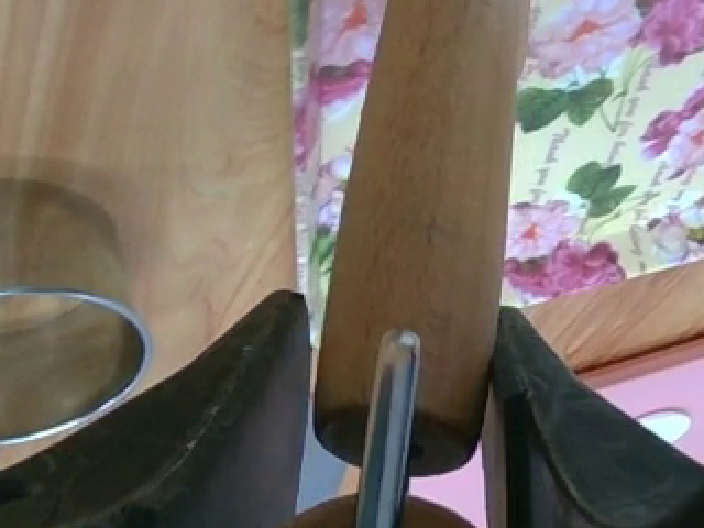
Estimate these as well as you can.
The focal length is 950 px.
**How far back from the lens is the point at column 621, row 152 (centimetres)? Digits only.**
30.2

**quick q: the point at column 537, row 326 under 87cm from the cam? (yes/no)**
yes

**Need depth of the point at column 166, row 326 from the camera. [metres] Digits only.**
0.309

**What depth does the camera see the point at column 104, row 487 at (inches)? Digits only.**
3.3

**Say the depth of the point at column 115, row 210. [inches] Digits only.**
10.2

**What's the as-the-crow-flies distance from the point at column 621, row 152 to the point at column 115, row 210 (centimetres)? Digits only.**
15.9

